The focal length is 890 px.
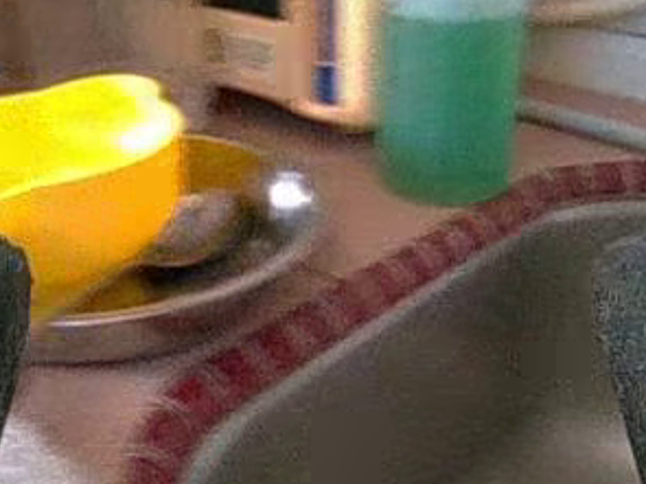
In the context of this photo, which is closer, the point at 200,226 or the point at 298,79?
the point at 200,226

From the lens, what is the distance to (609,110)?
48.8 centimetres

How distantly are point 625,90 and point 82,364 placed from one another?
0.357m

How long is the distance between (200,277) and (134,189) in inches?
1.92

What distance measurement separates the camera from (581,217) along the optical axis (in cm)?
41.2

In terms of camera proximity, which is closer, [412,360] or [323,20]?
[412,360]

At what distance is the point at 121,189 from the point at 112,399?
0.070 meters

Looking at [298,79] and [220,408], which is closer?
[220,408]

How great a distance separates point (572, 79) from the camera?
20.50 inches

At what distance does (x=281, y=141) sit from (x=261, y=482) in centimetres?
19.7

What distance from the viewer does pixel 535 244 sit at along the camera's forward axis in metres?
0.403

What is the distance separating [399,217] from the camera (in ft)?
1.246

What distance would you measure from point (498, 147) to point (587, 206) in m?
0.060

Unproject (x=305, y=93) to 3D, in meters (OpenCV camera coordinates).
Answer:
(-0.009, -0.072, 0.423)

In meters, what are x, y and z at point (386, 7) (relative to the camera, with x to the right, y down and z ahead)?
(0.026, -0.098, 0.369)

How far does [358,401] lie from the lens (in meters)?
0.332

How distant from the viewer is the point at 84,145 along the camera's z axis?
1.148 feet

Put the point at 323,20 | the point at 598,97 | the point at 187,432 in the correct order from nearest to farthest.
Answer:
the point at 187,432
the point at 323,20
the point at 598,97

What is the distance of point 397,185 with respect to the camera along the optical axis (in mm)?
394

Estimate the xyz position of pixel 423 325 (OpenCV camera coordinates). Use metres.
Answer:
(0.039, 0.033, 0.353)

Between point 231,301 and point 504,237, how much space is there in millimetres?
156

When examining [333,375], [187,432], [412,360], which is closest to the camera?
[187,432]

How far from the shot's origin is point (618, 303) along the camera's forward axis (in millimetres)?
98
